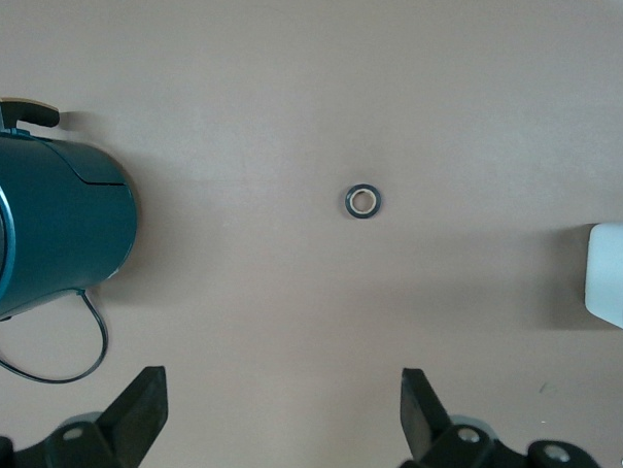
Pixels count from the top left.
The camera sees the point at (x=565, y=398) at a depth of 63 cm.
The point at (x=204, y=302) is at a depth of 63 cm.
The picture puts the point at (x=581, y=169) at a depth of 60 cm.
The estimated depth of the point at (x=400, y=40) from the camera is 59 cm.
The range from the camera to the point at (x=308, y=182) is 61 cm.
The picture puts the point at (x=282, y=33) at a depth of 59 cm.
The straight-line distance between the point at (x=308, y=182) and the point at (x=565, y=398) is 54 cm.
In camera coordinates, the point at (x=556, y=47) has a depth of 58 cm.
